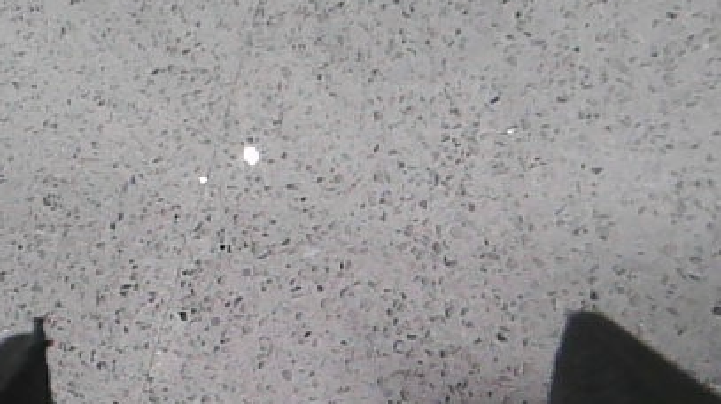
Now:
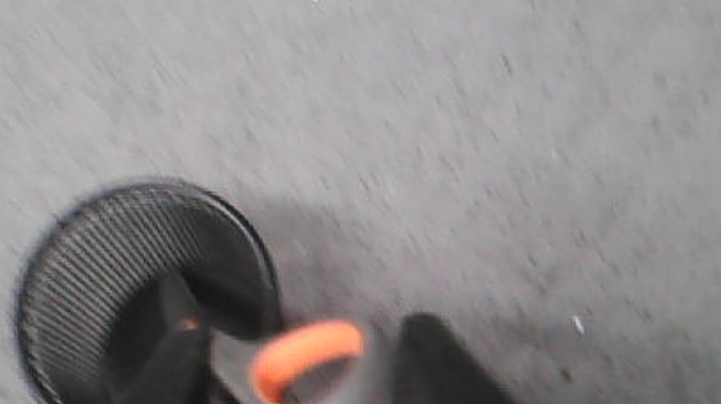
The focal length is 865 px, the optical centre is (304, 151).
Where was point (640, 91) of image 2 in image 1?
out of view
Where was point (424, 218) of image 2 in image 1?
out of view
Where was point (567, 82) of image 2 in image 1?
out of view
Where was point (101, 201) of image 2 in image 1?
out of view
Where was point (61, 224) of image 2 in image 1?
out of view
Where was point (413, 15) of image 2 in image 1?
out of view
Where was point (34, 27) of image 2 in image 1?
out of view
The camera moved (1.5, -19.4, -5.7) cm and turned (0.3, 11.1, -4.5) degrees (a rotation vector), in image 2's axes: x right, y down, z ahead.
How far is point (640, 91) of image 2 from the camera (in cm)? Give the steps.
Match in image 1: out of view, so can't triangulate
Estimated depth ≈ 41.3 cm
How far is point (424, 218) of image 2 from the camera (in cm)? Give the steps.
Match in image 1: out of view, so can't triangulate
Estimated depth ≈ 39.5 cm
